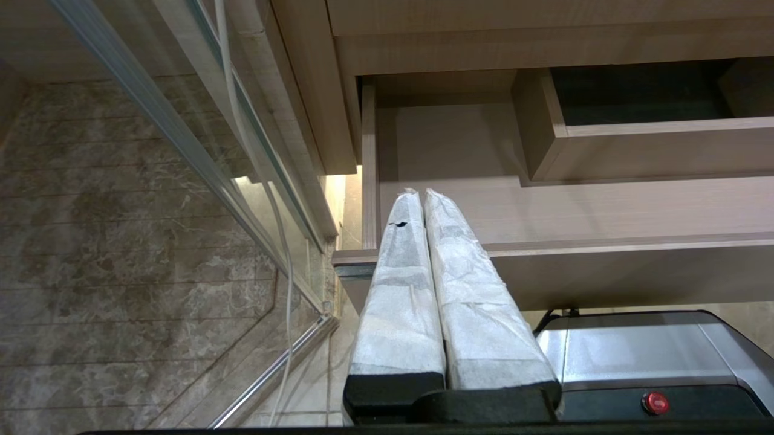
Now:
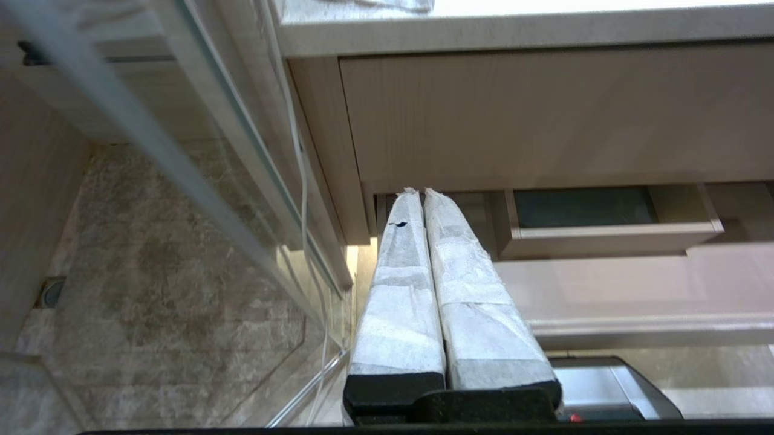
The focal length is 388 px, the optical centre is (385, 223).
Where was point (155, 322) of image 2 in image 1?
[86, 286]
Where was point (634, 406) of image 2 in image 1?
[739, 380]
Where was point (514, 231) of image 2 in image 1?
[557, 128]
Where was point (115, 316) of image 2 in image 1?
[35, 279]
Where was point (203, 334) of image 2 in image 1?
[146, 300]
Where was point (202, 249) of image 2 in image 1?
[152, 198]
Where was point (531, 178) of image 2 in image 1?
[582, 38]
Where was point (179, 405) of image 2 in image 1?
[109, 389]
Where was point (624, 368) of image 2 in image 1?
[720, 327]
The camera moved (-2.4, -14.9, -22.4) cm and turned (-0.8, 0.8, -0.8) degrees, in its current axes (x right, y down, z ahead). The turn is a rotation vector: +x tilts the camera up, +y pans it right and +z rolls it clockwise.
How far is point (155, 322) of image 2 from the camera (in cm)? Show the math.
Match in image 1: (86, 286)
Lens distortion: small
With the camera's turn undone = (86, 286) rotated by (0.8, -0.8, 0.8) degrees = (77, 277)
Shift in x = 77 − 155 = -78 px
Pixels from centre = 77 − 385 = -308 px
Depth = (focal length × move right − pixels from centre × move ahead) ÷ shift = (388 × (-2.4) − (-308) × (-22.4)) ÷ (-78) = (-931.2 − 6899.2) ÷ (-78) = -7830.4 ÷ (-78) = 100.4 cm
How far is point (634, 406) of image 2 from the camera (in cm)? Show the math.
Match in image 1: (739, 380)
Lens distortion: too large to triangulate
Depth by eye ≈ 72.3 cm
